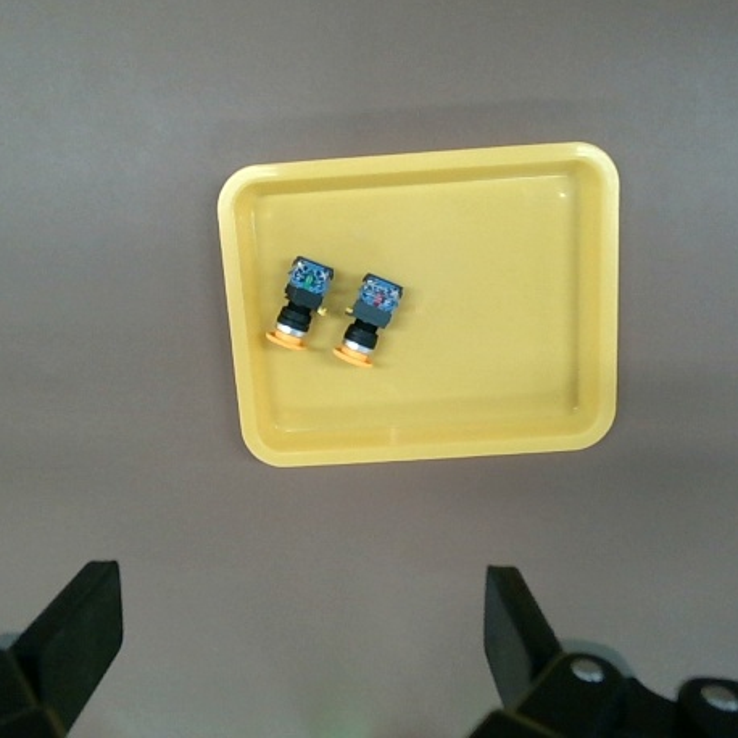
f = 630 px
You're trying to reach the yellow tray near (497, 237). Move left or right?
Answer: right
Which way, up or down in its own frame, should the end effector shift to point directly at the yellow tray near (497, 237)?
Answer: up
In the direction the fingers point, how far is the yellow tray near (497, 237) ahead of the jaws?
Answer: roughly 398 mm
